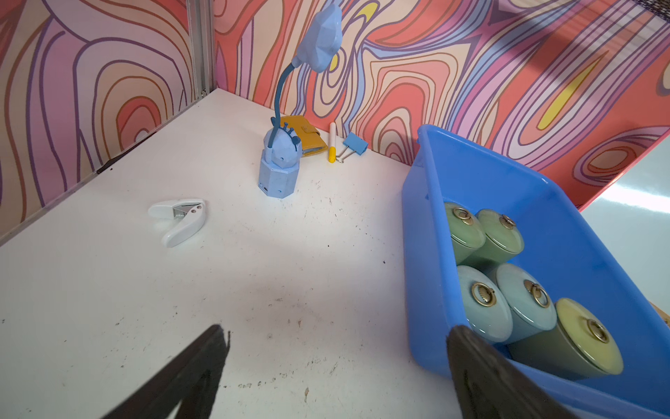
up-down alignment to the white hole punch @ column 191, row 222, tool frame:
0.06 meters down
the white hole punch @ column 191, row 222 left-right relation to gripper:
left
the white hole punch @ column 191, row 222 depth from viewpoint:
0.28 meters
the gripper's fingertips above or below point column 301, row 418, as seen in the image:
above
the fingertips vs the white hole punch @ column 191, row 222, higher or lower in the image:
lower
